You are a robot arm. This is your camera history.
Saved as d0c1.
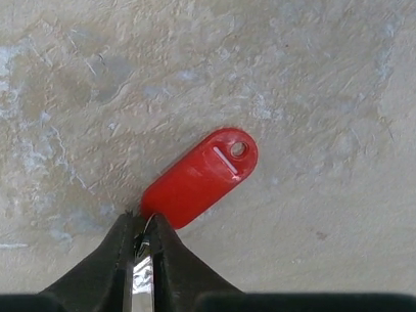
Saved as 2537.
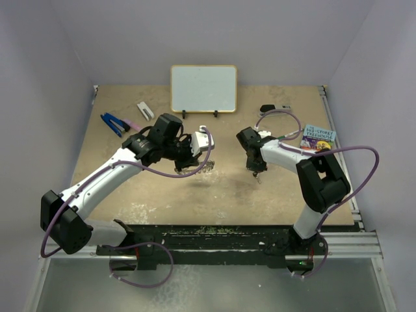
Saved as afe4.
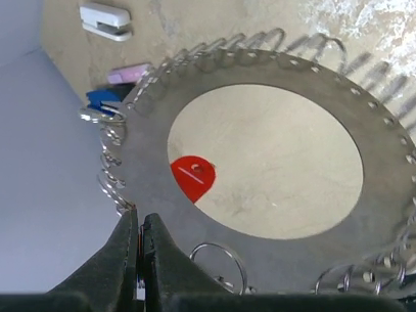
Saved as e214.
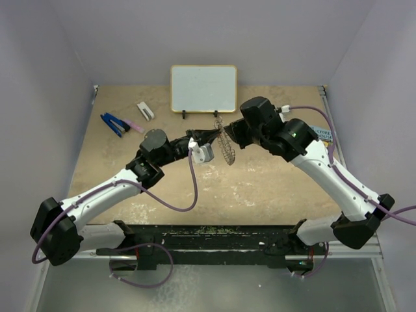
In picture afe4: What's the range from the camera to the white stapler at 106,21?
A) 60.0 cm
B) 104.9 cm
A
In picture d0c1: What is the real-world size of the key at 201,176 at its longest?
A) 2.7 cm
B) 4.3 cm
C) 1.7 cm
B
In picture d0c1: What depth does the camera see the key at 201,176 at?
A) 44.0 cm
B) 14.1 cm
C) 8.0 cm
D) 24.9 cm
B
